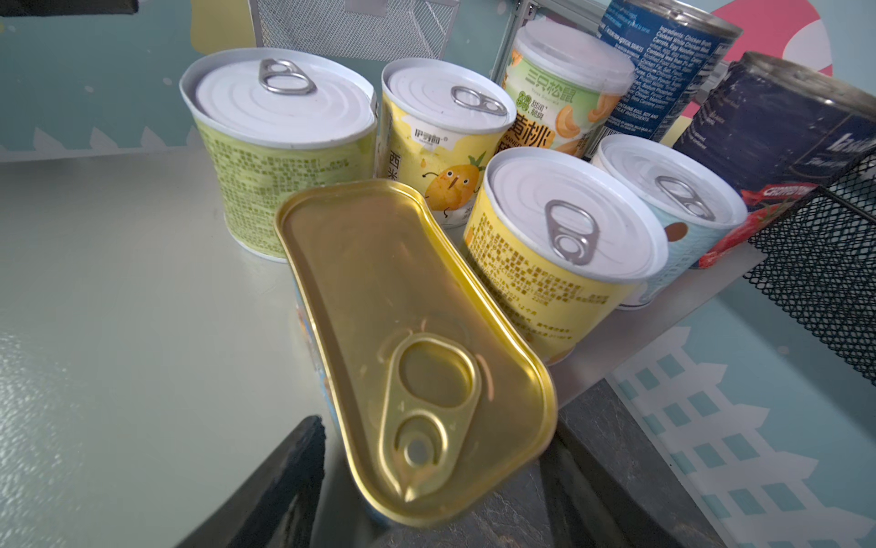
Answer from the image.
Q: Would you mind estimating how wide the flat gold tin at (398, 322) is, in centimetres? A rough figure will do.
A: Roughly 5 centimetres.
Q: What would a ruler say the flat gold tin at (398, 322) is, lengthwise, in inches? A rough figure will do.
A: It measures roughly 4 inches.
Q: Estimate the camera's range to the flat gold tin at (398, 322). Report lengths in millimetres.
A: About 87 millimetres.
